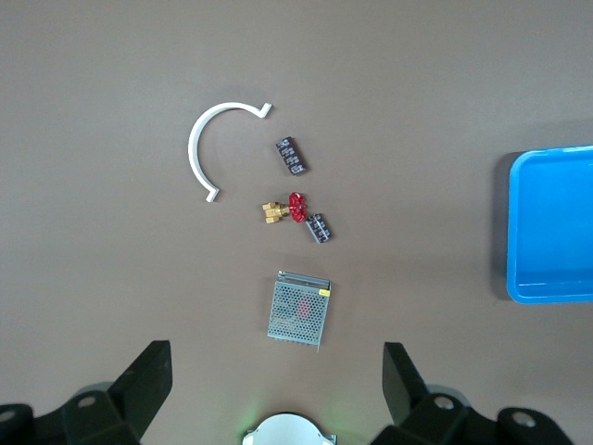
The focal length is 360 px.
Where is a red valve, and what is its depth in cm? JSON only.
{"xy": [297, 206], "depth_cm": 60.8}
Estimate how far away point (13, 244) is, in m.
0.704
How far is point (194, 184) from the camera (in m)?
0.654
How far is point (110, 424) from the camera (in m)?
0.090
